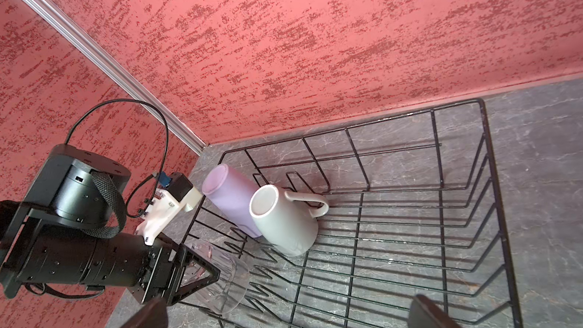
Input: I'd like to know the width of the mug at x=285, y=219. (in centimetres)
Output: 8.2 cm
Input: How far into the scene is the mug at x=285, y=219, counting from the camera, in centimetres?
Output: 35.8 cm
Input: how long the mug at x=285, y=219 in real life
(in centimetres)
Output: 11.9 cm
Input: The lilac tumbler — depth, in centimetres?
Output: 40.9 cm
